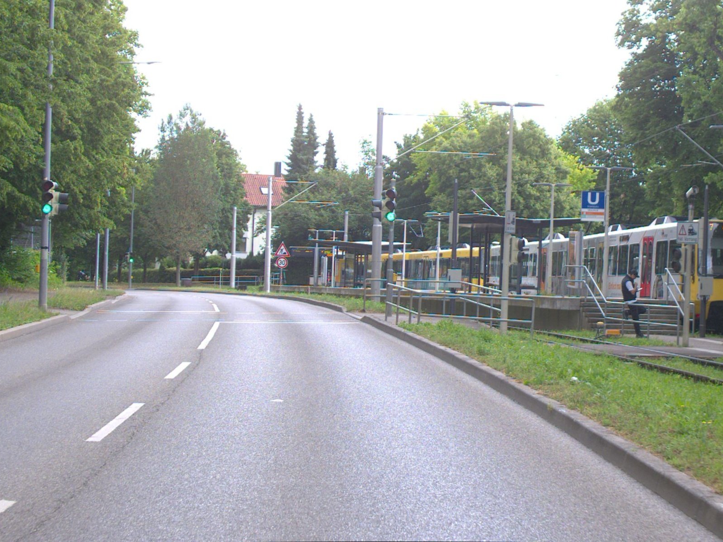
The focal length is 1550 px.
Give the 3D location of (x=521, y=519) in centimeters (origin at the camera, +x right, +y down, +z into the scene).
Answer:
(92, 141, 885)

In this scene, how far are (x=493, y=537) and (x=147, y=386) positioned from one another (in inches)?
368

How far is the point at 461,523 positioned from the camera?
8785mm

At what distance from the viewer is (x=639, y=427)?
11975 mm

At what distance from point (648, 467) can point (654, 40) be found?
62.8 metres

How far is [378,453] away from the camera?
1171 cm

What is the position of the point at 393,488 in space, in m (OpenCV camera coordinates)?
(0.21, 1.39, 9.93)

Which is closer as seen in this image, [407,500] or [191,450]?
[407,500]

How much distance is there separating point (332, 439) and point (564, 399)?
2.84 m

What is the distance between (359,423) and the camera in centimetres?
1374

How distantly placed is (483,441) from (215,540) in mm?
4618

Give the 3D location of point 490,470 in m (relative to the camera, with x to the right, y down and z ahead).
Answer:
(0.90, 1.38, 10.79)

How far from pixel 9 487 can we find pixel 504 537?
3447 millimetres

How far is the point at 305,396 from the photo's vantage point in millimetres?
16153

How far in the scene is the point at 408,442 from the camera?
12.4 m

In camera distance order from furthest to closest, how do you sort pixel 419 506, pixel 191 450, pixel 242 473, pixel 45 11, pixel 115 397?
1. pixel 45 11
2. pixel 115 397
3. pixel 191 450
4. pixel 242 473
5. pixel 419 506

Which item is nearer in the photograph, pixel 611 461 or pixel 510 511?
pixel 510 511

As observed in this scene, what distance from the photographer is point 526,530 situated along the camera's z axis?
8.46 m

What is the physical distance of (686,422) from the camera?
37.5 ft

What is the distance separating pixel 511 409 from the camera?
14.9 meters

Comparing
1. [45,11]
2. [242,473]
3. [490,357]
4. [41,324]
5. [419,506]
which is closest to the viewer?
[419,506]

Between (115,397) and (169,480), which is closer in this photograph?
(169,480)

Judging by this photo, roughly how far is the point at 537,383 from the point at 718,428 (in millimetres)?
4456
